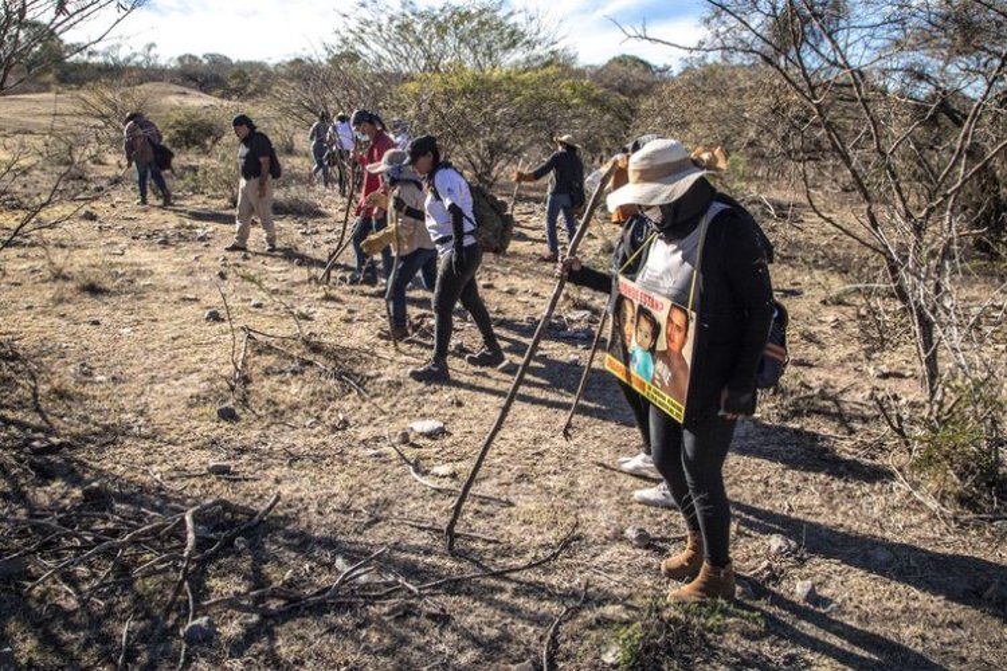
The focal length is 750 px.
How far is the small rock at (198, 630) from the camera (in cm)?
271.5
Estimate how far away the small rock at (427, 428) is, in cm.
445.7
